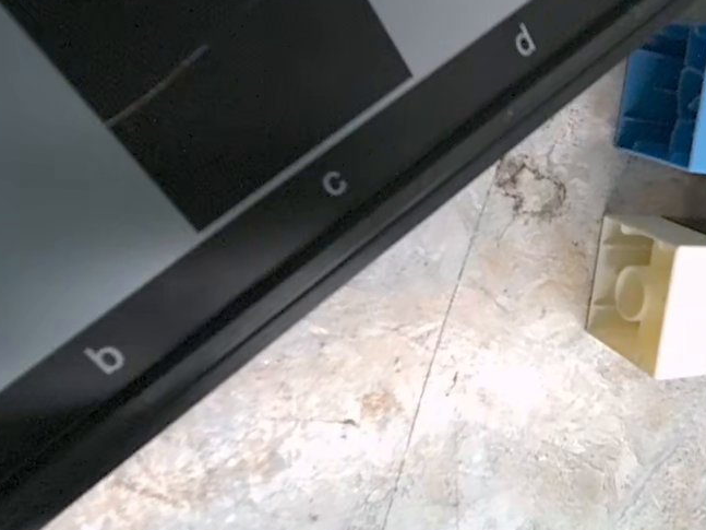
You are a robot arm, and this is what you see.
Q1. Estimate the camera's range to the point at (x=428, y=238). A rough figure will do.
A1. 7in

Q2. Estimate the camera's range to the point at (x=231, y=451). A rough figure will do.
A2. 7in

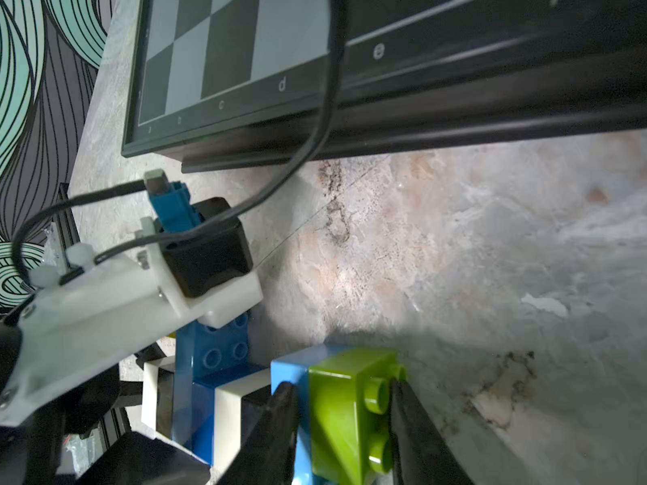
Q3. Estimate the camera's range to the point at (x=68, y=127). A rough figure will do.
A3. 18in

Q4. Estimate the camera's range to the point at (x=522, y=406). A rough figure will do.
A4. 3in

